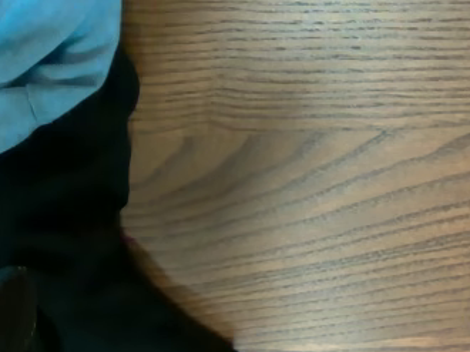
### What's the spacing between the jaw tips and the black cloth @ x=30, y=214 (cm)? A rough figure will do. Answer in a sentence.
The distance from the fingertips to the black cloth @ x=30, y=214 is 14 cm.

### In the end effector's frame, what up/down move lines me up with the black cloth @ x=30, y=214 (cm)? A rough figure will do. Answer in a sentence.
The up/down offset of the black cloth @ x=30, y=214 from the tool axis, in the gripper's frame, is 5 cm down.

